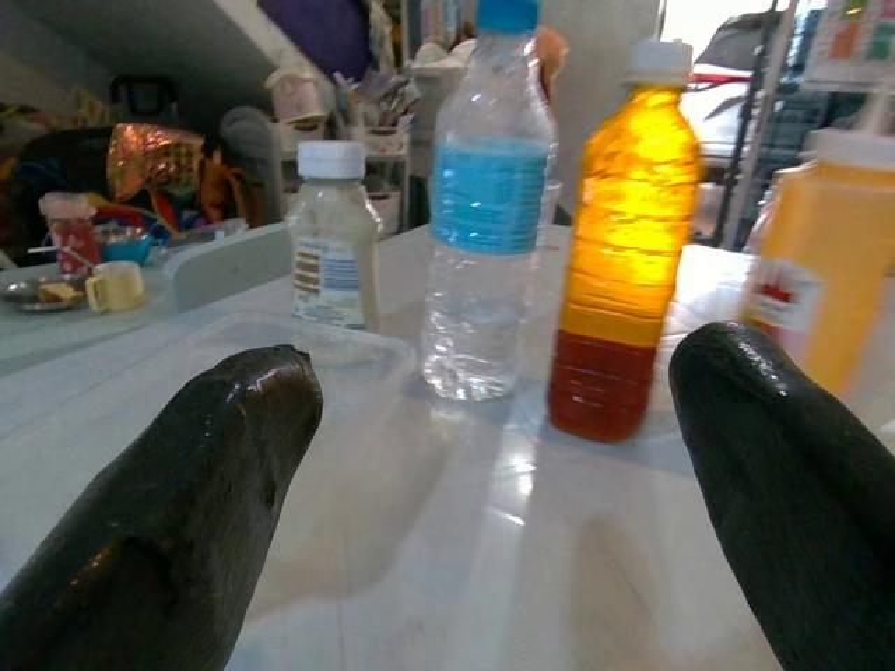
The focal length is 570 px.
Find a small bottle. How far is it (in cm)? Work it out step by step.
Location: (330, 222)
Edges: (332, 141), (332, 325)
Span in pixels = 325 - 141 = 184 px
True span ≈ 11.2 cm
Distance from the camera = focal length × true span / span in pixels = 570 × 11.2 / 184 = 34.7 cm
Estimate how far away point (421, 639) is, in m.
0.198
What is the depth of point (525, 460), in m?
0.298
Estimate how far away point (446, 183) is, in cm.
30.3
